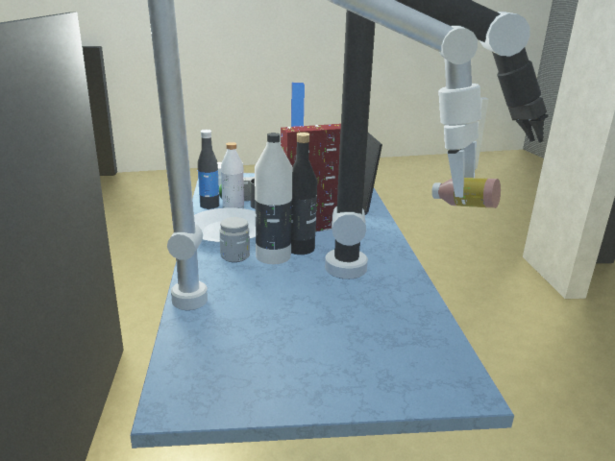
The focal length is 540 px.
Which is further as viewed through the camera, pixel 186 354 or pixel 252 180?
pixel 252 180

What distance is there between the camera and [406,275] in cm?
127.6

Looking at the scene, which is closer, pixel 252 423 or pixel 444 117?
pixel 252 423

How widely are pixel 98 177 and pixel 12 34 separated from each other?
0.717 m

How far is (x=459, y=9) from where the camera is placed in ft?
3.334

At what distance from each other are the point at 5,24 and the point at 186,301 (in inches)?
28.98

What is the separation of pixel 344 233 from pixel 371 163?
0.437 metres

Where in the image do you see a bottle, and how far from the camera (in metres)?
(208,174), 1.570 metres

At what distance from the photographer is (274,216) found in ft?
4.114

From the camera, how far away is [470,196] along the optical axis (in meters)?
0.963

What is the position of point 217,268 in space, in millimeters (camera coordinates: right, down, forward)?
(-215, 91, 1280)

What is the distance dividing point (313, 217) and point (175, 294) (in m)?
0.402

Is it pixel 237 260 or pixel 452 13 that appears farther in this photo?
pixel 237 260

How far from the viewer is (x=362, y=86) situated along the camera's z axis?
42.76 inches

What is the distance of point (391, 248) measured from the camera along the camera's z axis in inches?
55.36

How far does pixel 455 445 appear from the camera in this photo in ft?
5.880

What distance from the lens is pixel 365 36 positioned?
1047 millimetres

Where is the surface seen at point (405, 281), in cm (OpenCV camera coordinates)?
(22.7, 12.0, 124.6)
